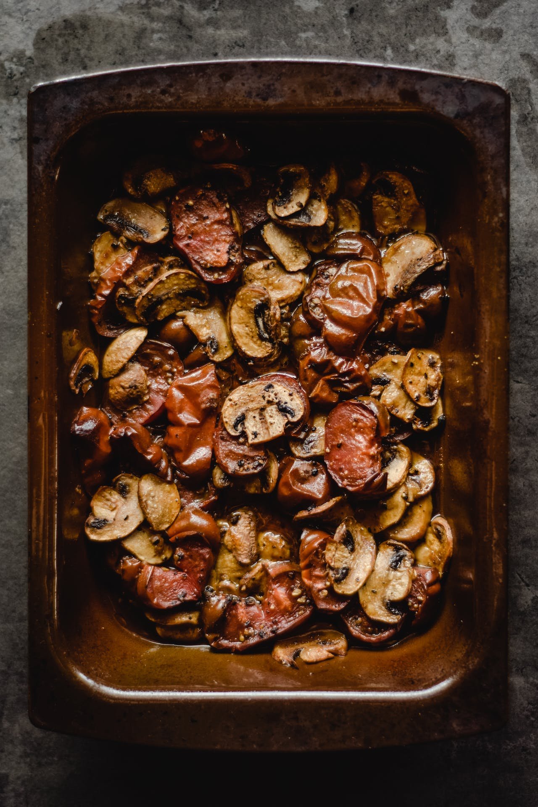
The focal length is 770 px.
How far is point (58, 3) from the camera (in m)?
0.448
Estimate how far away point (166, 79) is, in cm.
36.0
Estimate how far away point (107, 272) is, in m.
0.410
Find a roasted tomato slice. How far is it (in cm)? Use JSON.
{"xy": [193, 420], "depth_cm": 41.4}
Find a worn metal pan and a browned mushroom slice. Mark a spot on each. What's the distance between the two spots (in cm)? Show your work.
Worn metal pan: at (473, 437), depth ≈ 37.6 cm
Browned mushroom slice: at (265, 407), depth ≈ 41.0 cm
Gap in the image plane ≈ 10.4 cm
Depth gap = 41.0 - 37.6 = 3.4 cm
Distance = √(gap in the image plane² + depth gap²) = √(10.4² + 3.4²) = 10.9 cm
